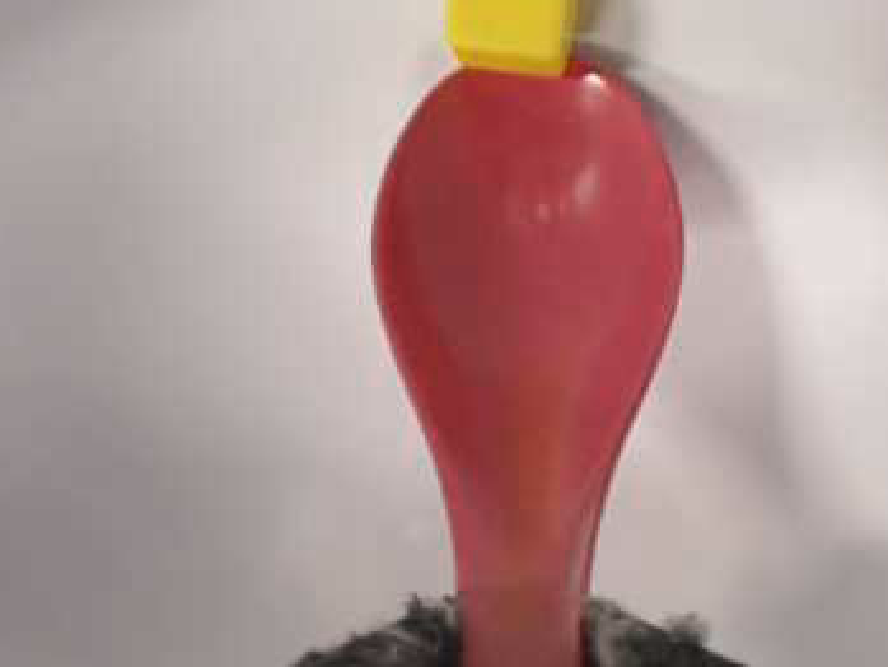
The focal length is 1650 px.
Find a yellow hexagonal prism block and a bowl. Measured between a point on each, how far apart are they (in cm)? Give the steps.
Yellow hexagonal prism block: at (505, 6), depth: about 19.2 cm
Bowl: at (54, 350), depth: about 20.8 cm
Offset in the image plane: about 6.8 cm
Depth offset = 20.8 - 19.2 = 1.6 cm
Distance = sqrt(offset in the image plane^2 + depth offset^2) = sqrt(6.8^2 + 1.6^2) = 7.0 cm
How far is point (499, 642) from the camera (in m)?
0.162
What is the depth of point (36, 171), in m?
0.203
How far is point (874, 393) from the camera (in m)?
0.205
